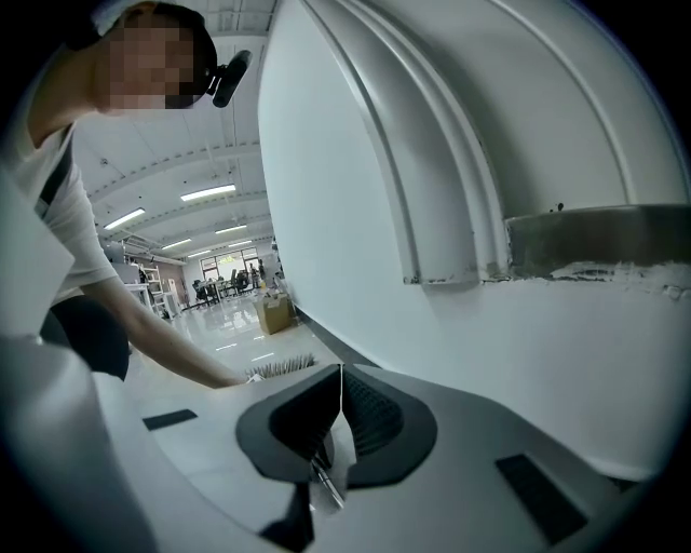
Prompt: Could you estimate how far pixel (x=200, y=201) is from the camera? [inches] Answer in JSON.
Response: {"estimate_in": 129.6}

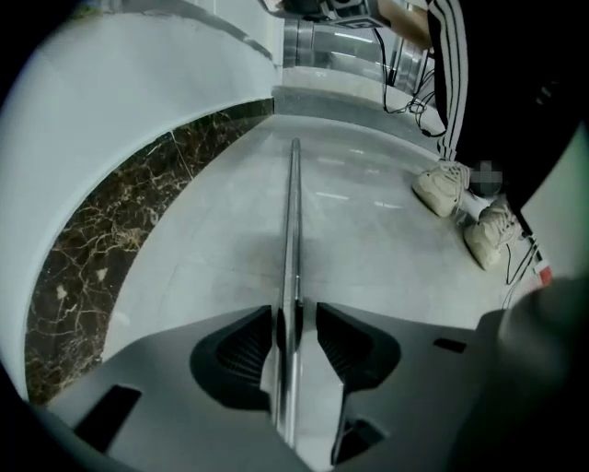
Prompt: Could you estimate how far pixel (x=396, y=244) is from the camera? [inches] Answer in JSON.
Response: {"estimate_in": 6.8}

